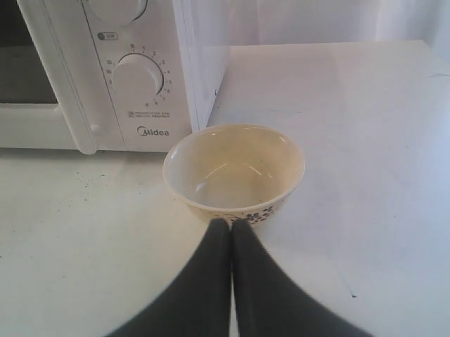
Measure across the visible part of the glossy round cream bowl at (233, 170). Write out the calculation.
True size ≈ 12.2 cm
Edges: (163, 165), (301, 178)
Apparent size = √((301 − 163)² + (178 − 165)²) = 139 px
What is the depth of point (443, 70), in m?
0.574
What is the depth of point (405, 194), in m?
0.349
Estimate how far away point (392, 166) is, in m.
0.386
